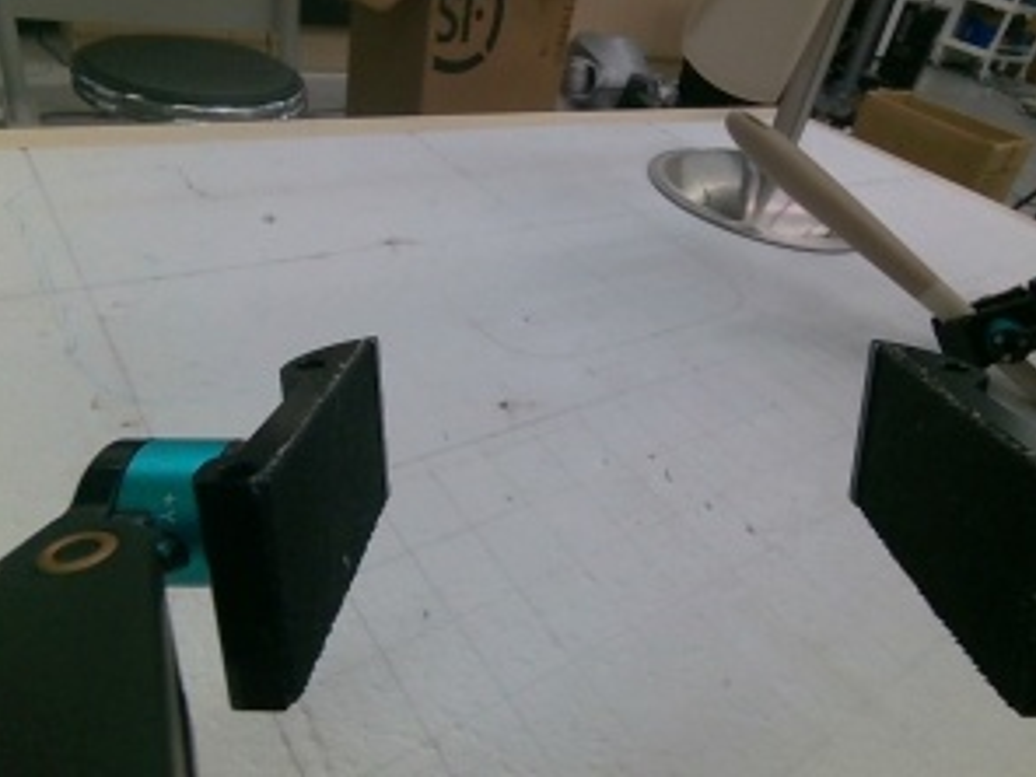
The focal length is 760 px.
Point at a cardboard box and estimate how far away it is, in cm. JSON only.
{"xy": [460, 40], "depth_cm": 175.5}
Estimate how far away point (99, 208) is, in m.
0.319
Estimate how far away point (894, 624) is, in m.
0.215
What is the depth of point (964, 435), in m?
0.081
